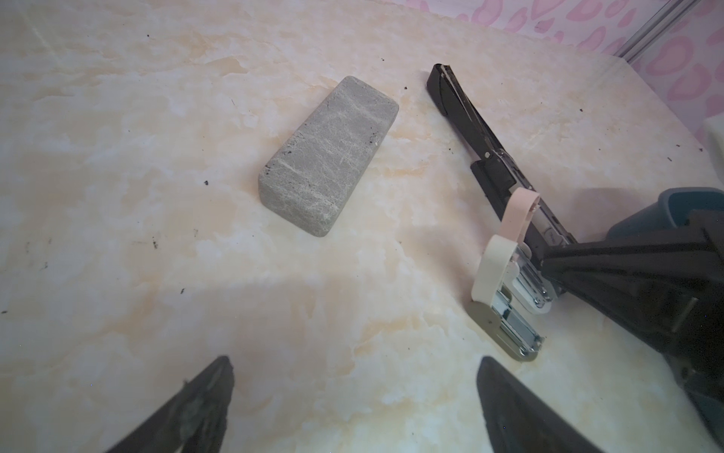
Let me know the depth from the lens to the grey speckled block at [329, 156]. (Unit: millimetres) ~212 mm
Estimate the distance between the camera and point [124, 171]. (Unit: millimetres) ~202 mm
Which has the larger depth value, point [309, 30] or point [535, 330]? point [309, 30]
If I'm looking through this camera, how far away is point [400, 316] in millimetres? ~203 mm
